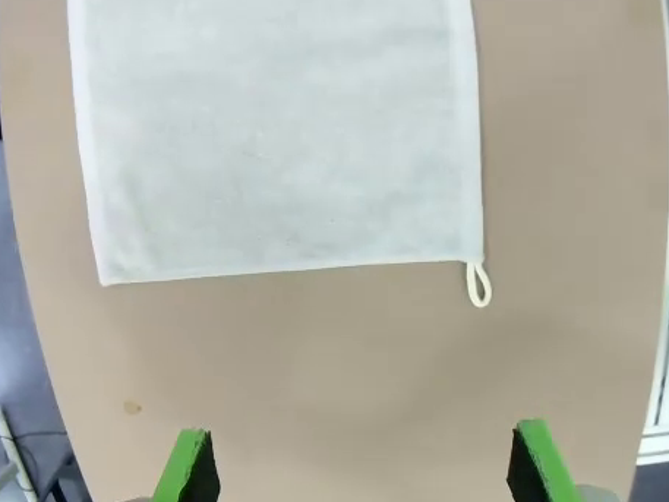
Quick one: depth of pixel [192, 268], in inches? approx. 17.6 inches
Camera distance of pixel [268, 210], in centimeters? approx. 42.5 centimeters
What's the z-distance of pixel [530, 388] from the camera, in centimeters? approx. 42.4 centimeters
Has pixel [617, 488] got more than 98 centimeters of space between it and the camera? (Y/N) N
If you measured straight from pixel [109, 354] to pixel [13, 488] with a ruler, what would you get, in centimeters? approx. 194.2 centimeters
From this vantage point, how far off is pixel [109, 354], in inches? approx. 19.1 inches
